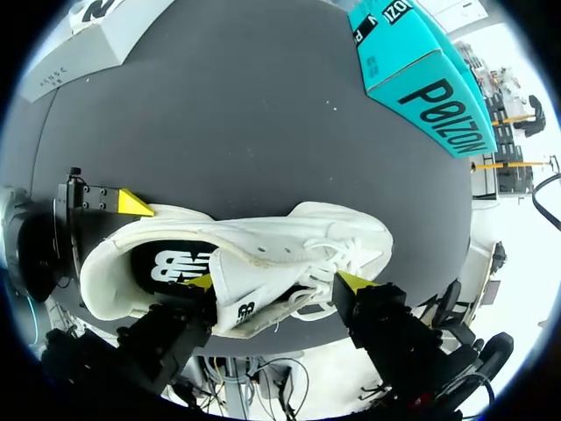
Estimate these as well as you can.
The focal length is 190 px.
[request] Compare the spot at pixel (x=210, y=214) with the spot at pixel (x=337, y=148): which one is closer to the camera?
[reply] spot at pixel (x=210, y=214)
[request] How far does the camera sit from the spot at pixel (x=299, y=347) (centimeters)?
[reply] 21.8
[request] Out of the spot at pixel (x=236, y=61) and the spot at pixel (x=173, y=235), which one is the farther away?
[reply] spot at pixel (x=236, y=61)
